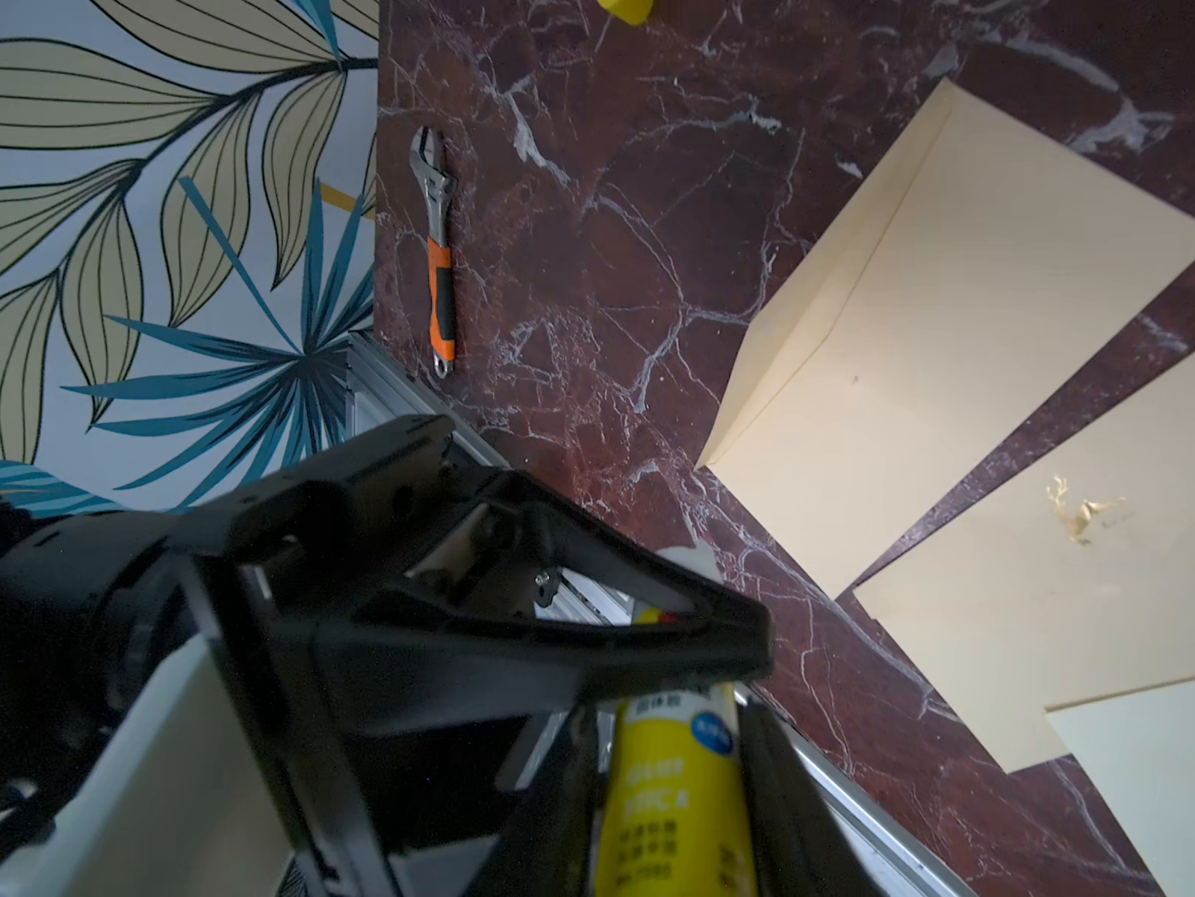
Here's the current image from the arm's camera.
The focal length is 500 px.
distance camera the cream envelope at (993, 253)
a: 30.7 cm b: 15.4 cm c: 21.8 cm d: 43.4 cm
c
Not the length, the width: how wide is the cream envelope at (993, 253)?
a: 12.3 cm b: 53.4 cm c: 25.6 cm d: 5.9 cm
a
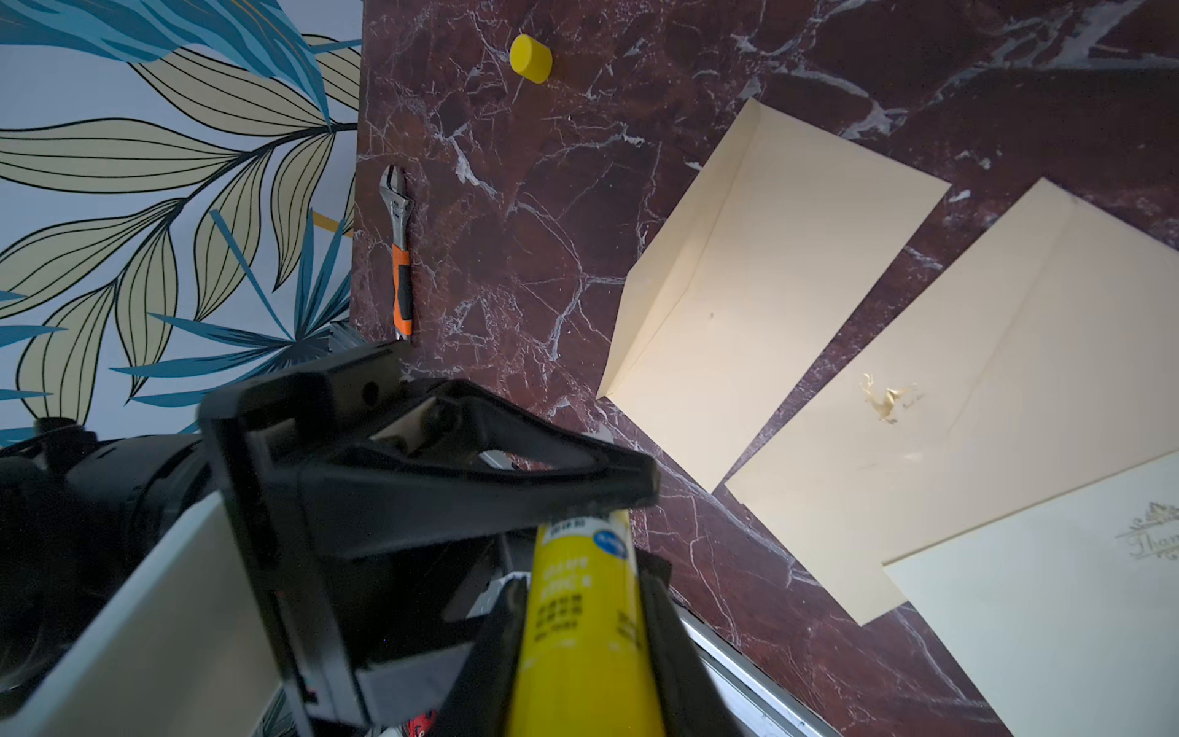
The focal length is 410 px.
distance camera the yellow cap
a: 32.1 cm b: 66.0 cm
a
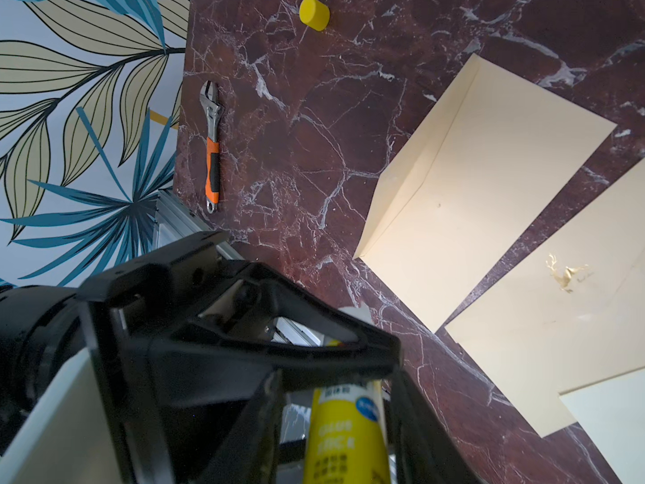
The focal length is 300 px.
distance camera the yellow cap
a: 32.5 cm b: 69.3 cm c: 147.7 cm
a
